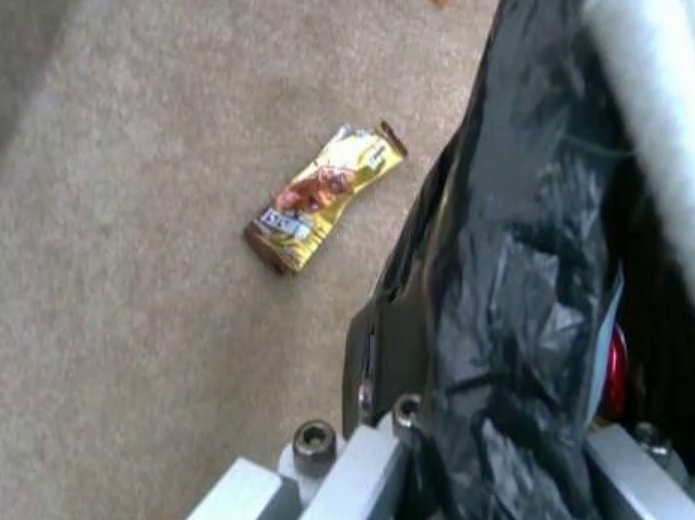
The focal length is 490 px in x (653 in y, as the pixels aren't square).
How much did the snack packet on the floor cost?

I can't tell the price of the packet from the photo.

depth from camera for the surface at x=198, y=318
(in m)

0.507 m

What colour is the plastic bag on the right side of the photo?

Black

Find the distance between the gold-brown snack packet located at x=325, y=199 and the camera. (in m)

0.569 m

Could you work out the distance between the gold-brown snack packet located at x=325, y=199 and the surface at x=188, y=129? (in m)

0.162 m

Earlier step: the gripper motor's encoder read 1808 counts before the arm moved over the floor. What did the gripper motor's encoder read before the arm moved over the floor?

1808 counts

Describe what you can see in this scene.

A yellow and brown snack packet lies on a beige carpet. To its right is a bin-like container lined with a black plastic bag, with something shiny and red partly visible inside. Metal gripper parts with bolts show along the bottom edge.

